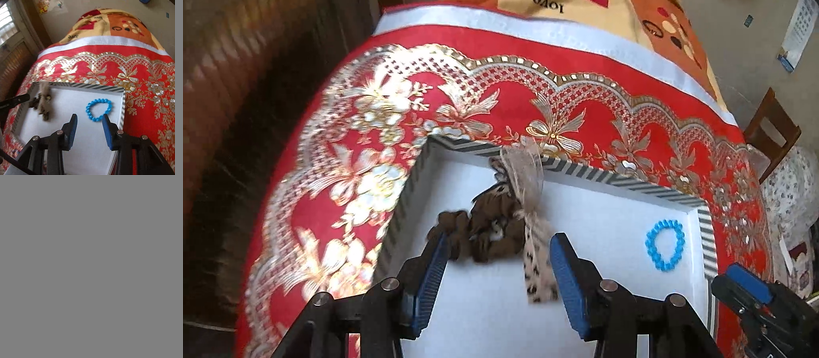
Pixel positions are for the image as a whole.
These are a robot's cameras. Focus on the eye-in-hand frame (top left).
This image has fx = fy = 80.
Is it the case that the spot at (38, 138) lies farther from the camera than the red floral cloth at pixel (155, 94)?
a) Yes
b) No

b) No

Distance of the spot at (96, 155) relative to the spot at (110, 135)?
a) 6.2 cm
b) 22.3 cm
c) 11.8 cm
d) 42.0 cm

c) 11.8 cm

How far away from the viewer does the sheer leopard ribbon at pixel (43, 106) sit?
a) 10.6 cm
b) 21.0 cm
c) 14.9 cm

b) 21.0 cm

